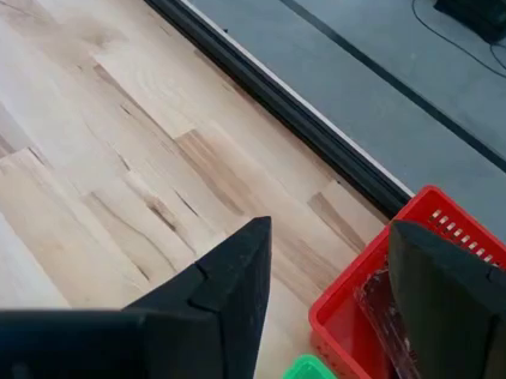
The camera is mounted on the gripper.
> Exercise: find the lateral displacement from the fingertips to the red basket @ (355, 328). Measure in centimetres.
Right: 3.5 centimetres
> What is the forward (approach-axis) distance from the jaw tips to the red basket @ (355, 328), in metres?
0.125 metres
